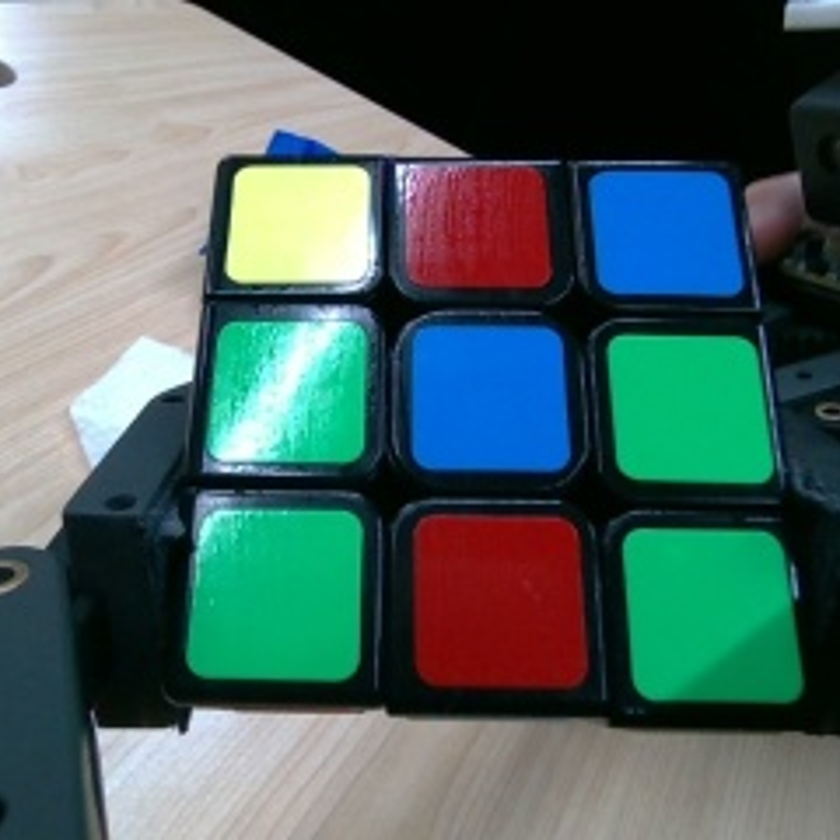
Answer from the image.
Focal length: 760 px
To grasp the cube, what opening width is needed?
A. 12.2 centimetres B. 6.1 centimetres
B
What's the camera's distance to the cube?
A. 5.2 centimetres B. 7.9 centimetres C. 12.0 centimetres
B
